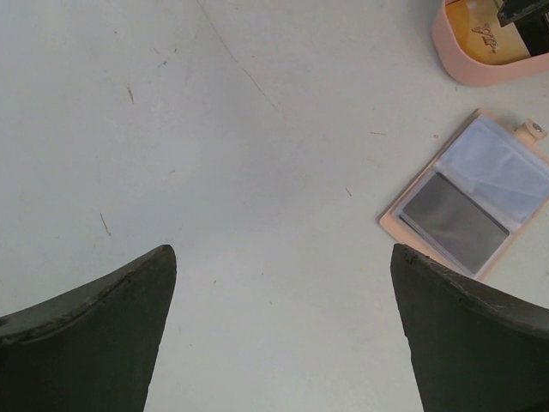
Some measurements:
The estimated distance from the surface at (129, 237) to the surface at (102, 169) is 78 mm.
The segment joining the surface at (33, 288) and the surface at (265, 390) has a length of 242 mm.
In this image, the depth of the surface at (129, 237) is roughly 363 mm.
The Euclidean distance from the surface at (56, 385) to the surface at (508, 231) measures 362 mm.
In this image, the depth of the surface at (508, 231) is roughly 328 mm.
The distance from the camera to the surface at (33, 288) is 360 mm.
